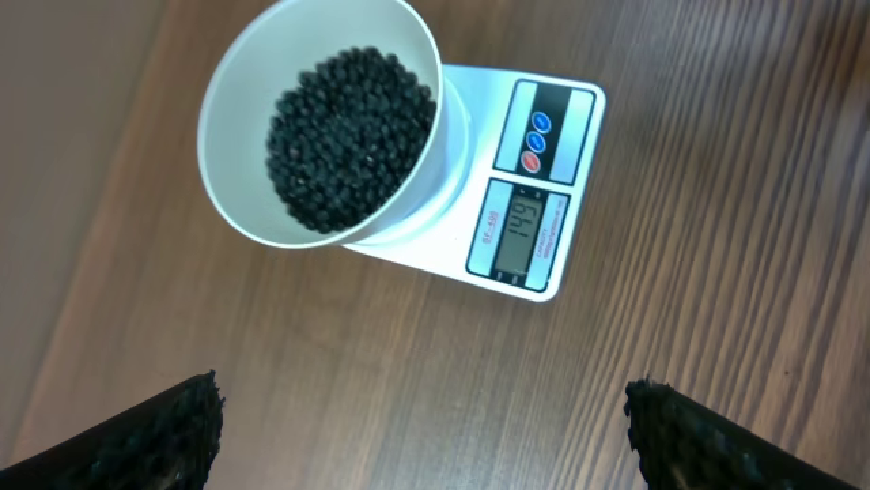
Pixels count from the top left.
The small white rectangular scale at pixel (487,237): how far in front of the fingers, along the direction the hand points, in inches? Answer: Around 7.8 inches
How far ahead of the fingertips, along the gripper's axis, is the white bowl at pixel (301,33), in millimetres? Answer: Around 253 millimetres
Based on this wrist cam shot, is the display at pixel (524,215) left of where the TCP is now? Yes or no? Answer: No
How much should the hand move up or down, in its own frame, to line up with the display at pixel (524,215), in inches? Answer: Down 1.5 inches
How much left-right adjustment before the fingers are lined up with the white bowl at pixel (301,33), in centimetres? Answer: Left 9.0 centimetres
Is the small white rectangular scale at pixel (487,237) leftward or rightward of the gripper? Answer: Right
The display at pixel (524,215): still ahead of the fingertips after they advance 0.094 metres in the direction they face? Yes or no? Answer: Yes
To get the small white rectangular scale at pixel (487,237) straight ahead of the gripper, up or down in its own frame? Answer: Down
